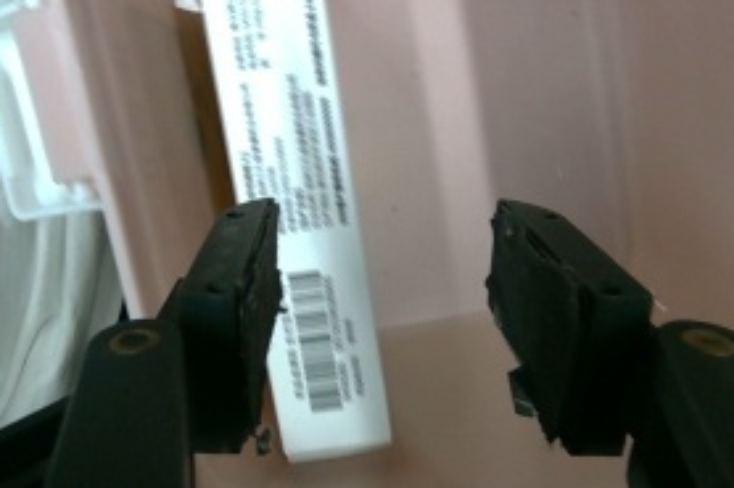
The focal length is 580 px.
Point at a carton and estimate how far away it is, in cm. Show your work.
Pixel: (286, 91)
Opposite edges: (234, 180), (351, 159)
Apparent size = sqrt((351 - 234)^2 + (180 - 159)^2) = 119 px
Real size: about 2.8 cm
Distance = focal length * real size / apparent size = 580 * 2.8 / 119 = 13.6 cm
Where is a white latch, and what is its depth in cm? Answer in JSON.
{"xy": [19, 117], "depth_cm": 12.6}
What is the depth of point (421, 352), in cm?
20.7
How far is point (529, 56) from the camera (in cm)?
22.2
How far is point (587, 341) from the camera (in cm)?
6.5
